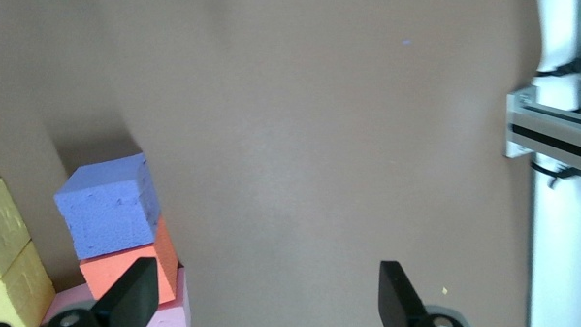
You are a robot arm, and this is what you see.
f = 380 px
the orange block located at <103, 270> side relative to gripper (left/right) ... Left
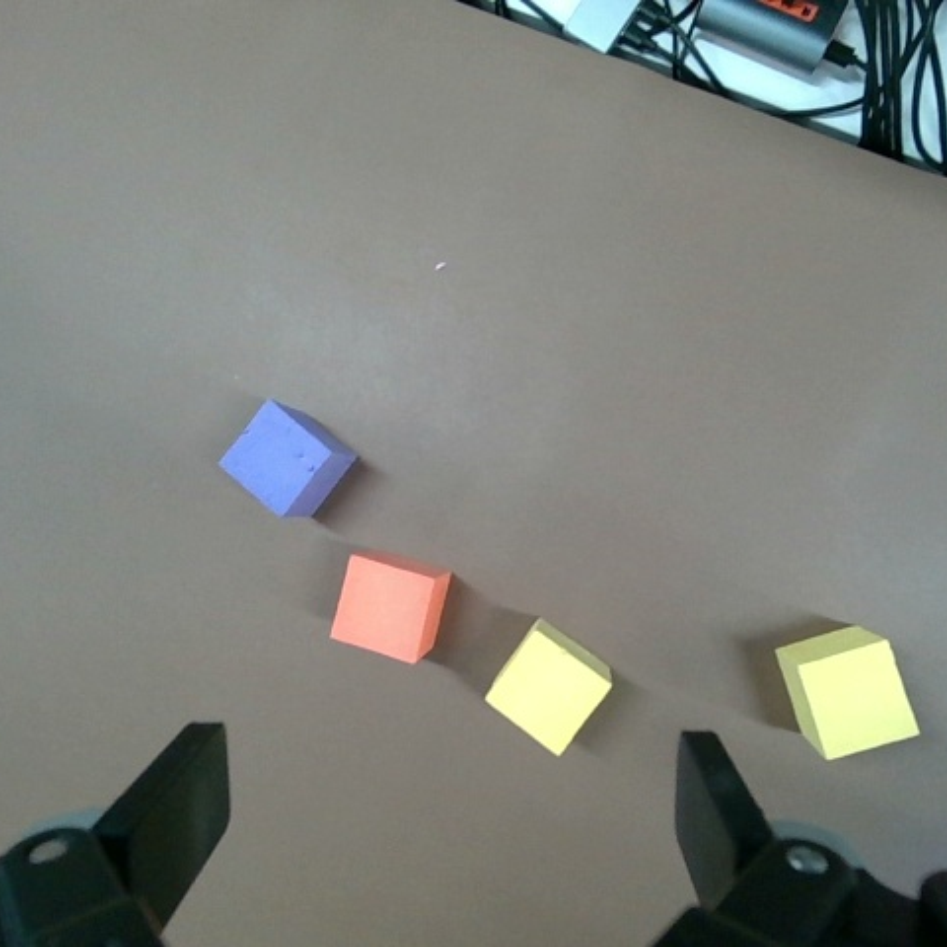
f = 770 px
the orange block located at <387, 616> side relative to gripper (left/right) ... Left
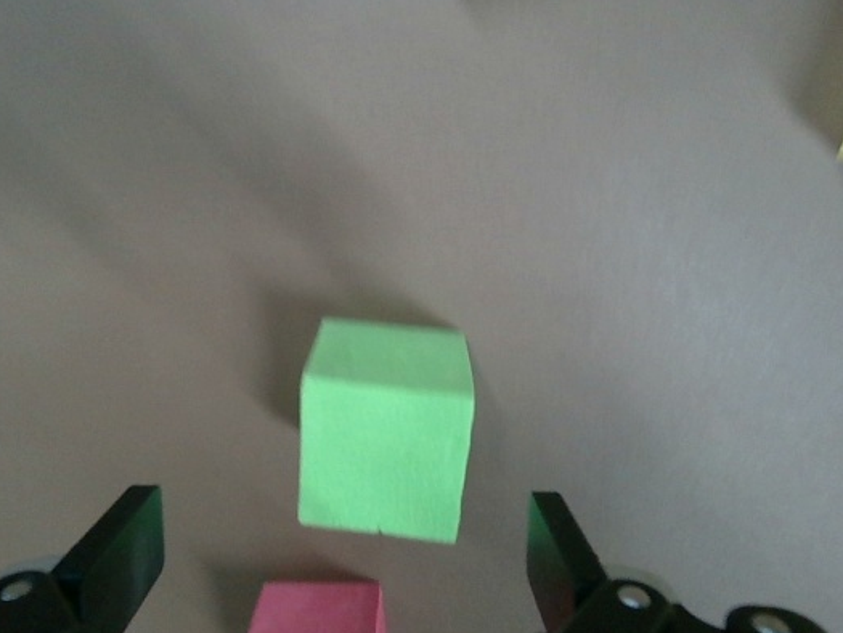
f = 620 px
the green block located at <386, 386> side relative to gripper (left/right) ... Right
